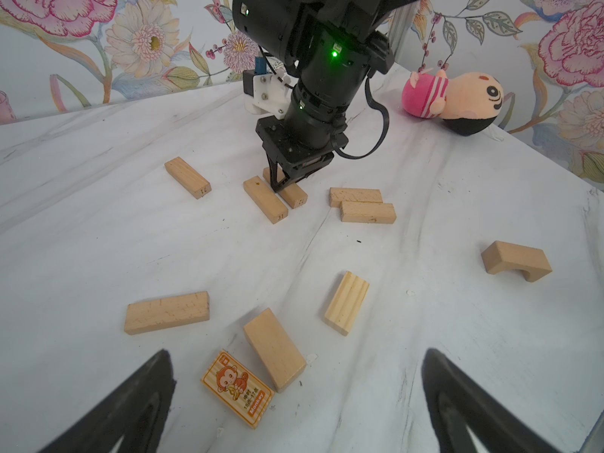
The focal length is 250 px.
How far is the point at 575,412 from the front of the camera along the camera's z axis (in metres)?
0.251

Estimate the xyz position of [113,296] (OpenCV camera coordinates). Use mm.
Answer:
(-200, 69, 268)

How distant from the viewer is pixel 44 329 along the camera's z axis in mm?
244

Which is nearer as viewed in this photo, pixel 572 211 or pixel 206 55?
pixel 572 211

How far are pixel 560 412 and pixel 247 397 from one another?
0.295 m

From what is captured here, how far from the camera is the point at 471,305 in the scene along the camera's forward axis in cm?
30.4

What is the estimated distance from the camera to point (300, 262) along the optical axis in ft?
1.032

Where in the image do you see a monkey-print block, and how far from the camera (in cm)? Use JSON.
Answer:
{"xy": [238, 388], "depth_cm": 22.1}

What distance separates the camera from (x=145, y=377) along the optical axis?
0.080 meters

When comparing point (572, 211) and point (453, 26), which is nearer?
point (572, 211)

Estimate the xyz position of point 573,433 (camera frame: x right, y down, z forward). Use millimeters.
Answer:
(249, 177, 242)

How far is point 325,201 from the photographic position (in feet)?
1.236

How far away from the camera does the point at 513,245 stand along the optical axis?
1.058 feet

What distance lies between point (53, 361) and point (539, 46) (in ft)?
2.903

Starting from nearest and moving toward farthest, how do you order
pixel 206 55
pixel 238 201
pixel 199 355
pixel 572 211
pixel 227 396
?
pixel 227 396
pixel 199 355
pixel 238 201
pixel 572 211
pixel 206 55

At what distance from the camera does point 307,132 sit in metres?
0.268

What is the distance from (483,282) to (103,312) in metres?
0.434

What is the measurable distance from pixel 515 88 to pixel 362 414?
27.45 inches
